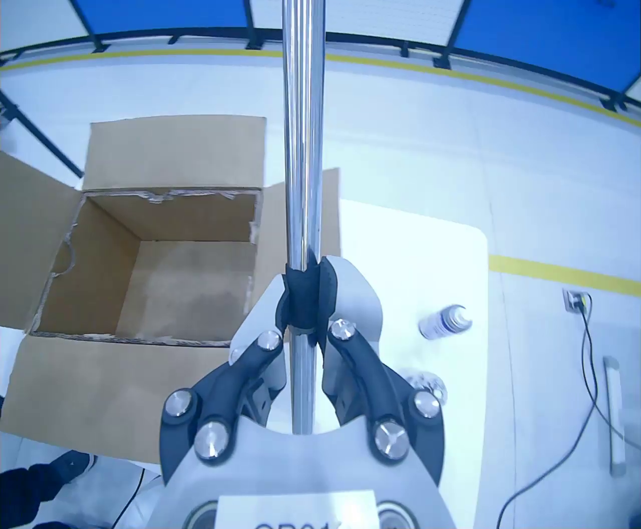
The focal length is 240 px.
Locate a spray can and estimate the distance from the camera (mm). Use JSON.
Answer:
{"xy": [445, 321], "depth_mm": 364}

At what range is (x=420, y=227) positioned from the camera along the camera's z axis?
52.7 cm

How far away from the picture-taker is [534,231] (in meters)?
1.166

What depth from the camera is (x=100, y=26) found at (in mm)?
1840

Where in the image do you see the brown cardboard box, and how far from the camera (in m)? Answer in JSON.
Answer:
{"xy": [149, 259], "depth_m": 0.502}

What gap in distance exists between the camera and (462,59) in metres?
1.744

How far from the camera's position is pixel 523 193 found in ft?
4.158

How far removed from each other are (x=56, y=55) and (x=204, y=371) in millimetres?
3553

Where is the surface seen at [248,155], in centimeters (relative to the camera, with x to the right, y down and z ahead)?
(-9.6, -17.3, 37.7)

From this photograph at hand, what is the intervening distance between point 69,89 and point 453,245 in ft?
9.647

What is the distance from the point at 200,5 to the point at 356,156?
175.7 cm

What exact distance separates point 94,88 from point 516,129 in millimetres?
3119

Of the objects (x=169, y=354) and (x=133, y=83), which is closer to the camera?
(x=169, y=354)

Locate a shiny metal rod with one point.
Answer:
[301, 151]

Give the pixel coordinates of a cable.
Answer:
(592, 362)

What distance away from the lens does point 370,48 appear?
5.939 ft

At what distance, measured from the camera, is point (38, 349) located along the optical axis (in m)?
0.287

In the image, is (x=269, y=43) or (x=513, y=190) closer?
(x=513, y=190)

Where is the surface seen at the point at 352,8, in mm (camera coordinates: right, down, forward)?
(314, -1824, 1574)

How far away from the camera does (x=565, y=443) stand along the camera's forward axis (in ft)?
2.663

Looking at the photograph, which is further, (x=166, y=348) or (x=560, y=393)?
(x=560, y=393)
